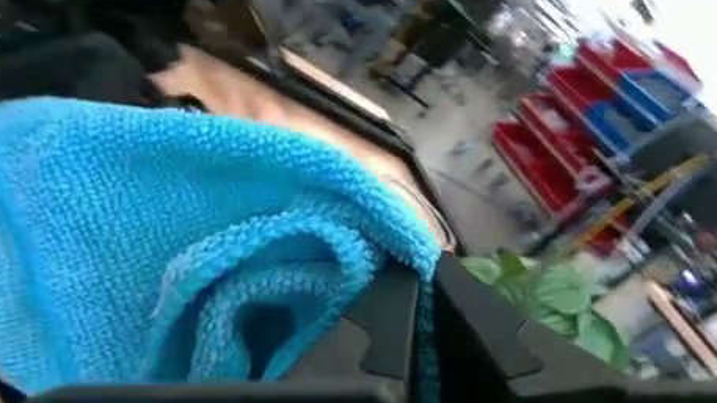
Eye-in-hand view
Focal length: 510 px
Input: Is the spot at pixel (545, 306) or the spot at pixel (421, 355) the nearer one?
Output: the spot at pixel (421, 355)
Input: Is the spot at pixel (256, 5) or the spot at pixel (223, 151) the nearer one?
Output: the spot at pixel (223, 151)
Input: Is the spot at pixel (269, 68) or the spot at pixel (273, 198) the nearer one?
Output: the spot at pixel (273, 198)
